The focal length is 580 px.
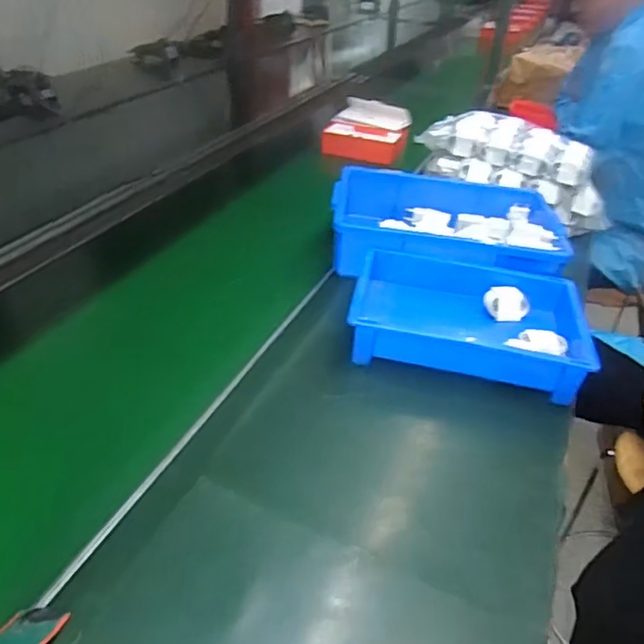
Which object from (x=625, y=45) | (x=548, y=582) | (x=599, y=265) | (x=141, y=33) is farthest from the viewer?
(x=141, y=33)

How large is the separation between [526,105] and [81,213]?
123.1 cm

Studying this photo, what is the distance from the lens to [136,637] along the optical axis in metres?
0.453

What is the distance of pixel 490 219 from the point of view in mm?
1064

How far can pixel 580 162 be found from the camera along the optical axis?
109.2cm

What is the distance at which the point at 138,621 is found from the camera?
0.462 m

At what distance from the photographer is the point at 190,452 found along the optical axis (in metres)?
0.607

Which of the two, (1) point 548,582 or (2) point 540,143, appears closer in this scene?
(1) point 548,582

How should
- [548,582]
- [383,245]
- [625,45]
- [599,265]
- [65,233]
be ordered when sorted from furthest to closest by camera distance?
[599,265] → [625,45] → [65,233] → [383,245] → [548,582]

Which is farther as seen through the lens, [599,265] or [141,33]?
[141,33]

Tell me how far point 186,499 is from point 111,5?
1.995 metres

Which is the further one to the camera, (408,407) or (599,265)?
(599,265)

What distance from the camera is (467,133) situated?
1.135 meters

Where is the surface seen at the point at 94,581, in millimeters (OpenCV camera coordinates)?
(-193, 220, 493)

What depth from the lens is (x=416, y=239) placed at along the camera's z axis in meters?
0.876

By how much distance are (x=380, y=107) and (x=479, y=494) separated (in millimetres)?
1114

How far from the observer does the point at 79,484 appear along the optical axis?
0.715 m

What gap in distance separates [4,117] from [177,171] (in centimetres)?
64.2

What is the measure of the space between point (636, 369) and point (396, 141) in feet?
2.410

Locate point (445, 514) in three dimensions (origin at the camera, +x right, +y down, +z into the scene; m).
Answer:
(0.128, 0.199, 0.603)

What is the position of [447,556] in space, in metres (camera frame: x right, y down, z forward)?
(0.121, 0.225, 0.559)

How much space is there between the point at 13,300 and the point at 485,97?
154.2cm

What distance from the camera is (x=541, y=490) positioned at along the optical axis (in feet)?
2.091
